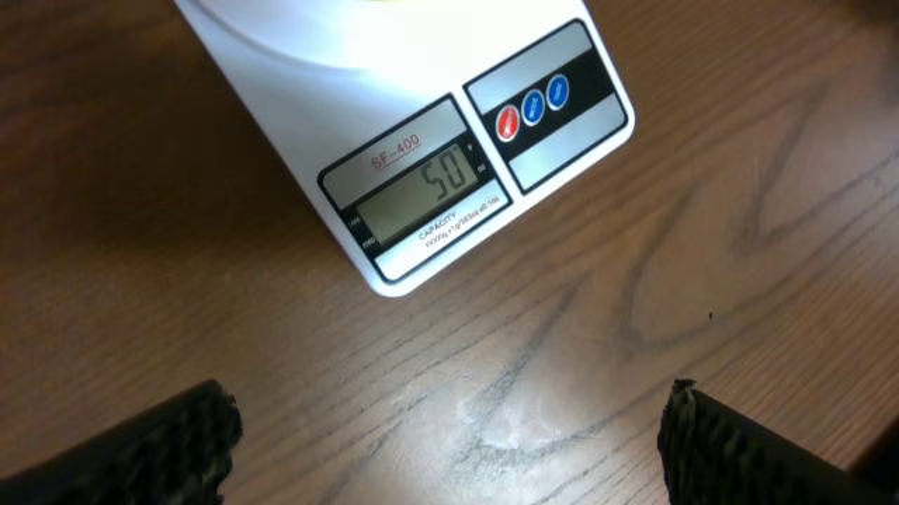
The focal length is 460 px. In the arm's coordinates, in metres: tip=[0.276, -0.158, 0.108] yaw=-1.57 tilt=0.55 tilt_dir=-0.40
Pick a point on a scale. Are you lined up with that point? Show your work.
Scale: at (438, 105)
Where the gripper would land: (393, 338)
Gap right in the picture ≈ 0.015 m
Gap up in the picture ≈ 0.098 m
Picture right, in the arm's axes = (cos(yaw), sin(yaw)) = (cos(-1.57), sin(-1.57)) = (0.001, -1.000)
Picture up, in the arm's axes = (-sin(yaw), cos(yaw)) = (1.000, 0.001)
Move = gap right × picture right + gap up × picture up = 0.015 × (0.001, -1.000) + 0.098 × (1.000, 0.001) = (0.098, -0.015) m
New position = tip + move = (0.276, -0.158) + (0.098, -0.015) = (0.374, -0.173) m
Distance to move = √(0.098² + (-0.015)²) = 0.099 m
Lined up (within 0.02 m)? 0.099 ≥ 0.02, so no
